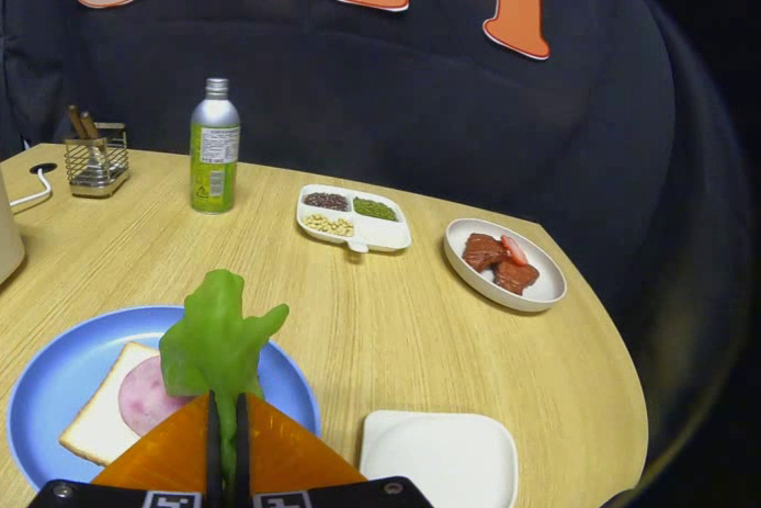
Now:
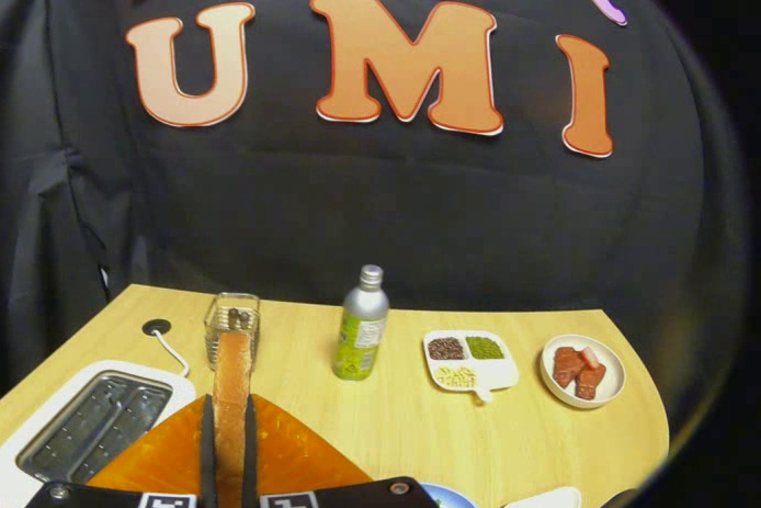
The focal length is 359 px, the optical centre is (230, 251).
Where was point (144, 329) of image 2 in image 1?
[31, 170]
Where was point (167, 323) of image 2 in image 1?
[54, 165]
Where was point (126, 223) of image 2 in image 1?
[53, 100]
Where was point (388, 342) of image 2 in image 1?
[263, 188]
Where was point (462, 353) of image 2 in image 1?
[344, 208]
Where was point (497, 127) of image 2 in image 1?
[401, 5]
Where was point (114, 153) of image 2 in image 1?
[48, 40]
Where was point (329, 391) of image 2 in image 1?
[177, 218]
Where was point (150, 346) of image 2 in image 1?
[29, 181]
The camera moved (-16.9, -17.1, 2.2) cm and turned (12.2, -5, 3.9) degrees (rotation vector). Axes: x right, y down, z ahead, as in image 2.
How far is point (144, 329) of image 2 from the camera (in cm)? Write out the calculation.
Same point in image 1: (31, 170)
Lens distortion: too large to triangulate
Estimated depth ≈ 61.8 cm
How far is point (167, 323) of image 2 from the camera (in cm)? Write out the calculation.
Same point in image 1: (54, 165)
Lens distortion: too large to triangulate
Estimated depth ≈ 63.3 cm
